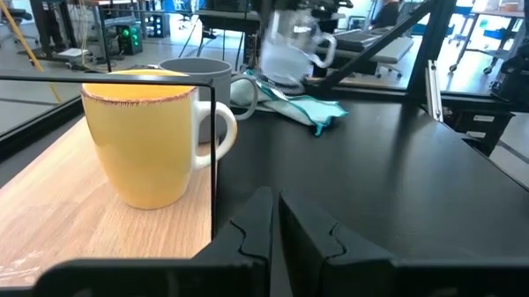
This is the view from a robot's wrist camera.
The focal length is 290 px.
My fingers vs the orange cup seen at (145, 140): how far apart, left to right?
Left: 84 mm

Depth to the orange cup seen at (145, 140), please.
Approx. 203 mm

